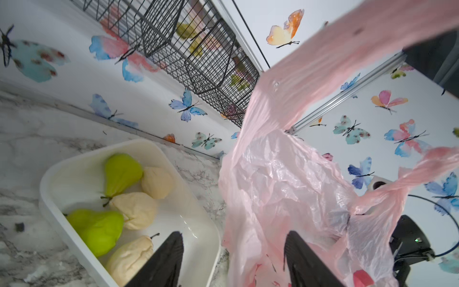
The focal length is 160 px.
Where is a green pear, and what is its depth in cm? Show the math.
Pixel: (98, 226)
Edges: (88, 209), (115, 244)
Size in pixels = sqrt((115 - 88)**2 + (244 - 209)**2) = 44 px
True size ~ 7.6 cm
Distance from the camera = focal length * true size / size in pixels = 160 * 7.6 / 44 = 27.6 cm
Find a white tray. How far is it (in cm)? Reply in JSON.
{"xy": [72, 181], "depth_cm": 31.1}
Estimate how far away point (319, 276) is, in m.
0.063
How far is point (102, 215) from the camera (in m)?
0.279
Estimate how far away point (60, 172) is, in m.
0.268
